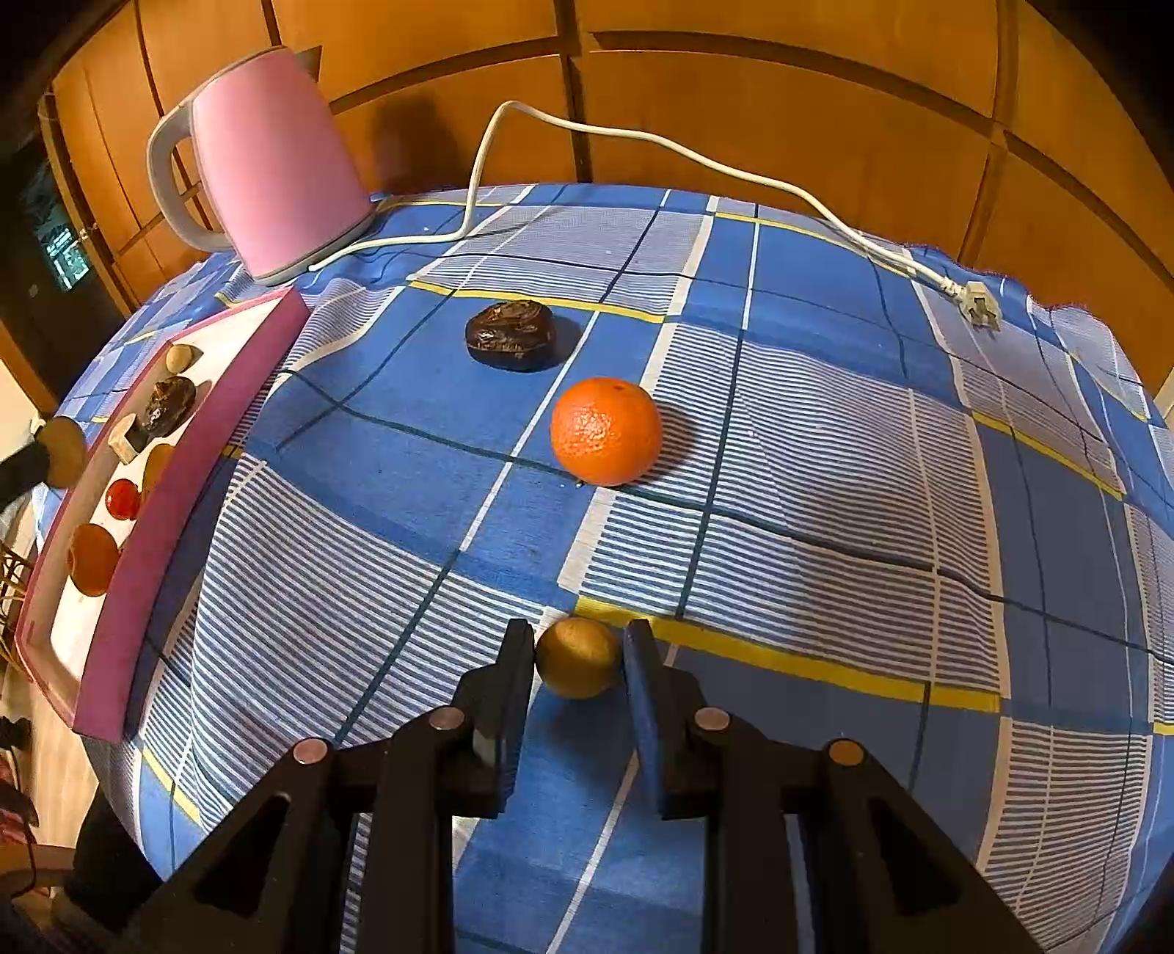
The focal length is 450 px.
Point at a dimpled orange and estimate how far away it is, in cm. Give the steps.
Position in the image: (606, 431)
Opposite edges: (549, 432), (662, 432)
Apparent span = 662 - 549 = 113 px
Actual span ≈ 3.8 cm
Depth = focal length * actual span / apparent span = 450 * 3.8 / 113 = 15.1 cm
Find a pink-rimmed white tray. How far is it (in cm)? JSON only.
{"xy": [241, 382], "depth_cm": 20.4}
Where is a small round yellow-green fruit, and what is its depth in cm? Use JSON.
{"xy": [575, 661], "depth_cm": 11.4}
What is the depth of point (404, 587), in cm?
14.8
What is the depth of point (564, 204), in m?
0.32
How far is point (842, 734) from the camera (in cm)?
10.9
